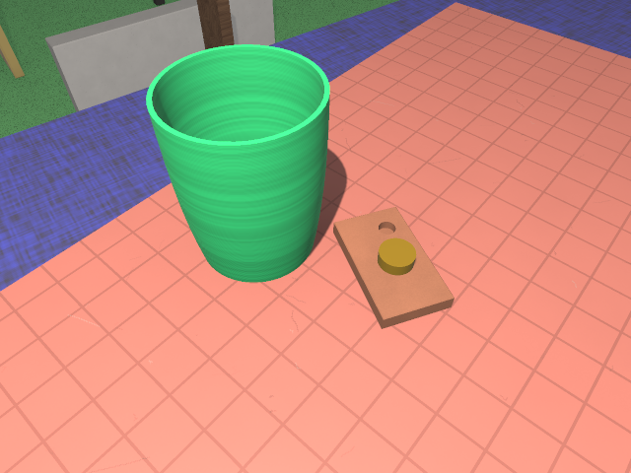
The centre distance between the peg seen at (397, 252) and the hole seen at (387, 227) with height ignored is 0.024 metres.
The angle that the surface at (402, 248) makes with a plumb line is 90 deg.
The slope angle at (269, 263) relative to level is 83 deg.
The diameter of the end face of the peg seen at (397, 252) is 0.020 metres.
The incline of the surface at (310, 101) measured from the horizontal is 89 deg.
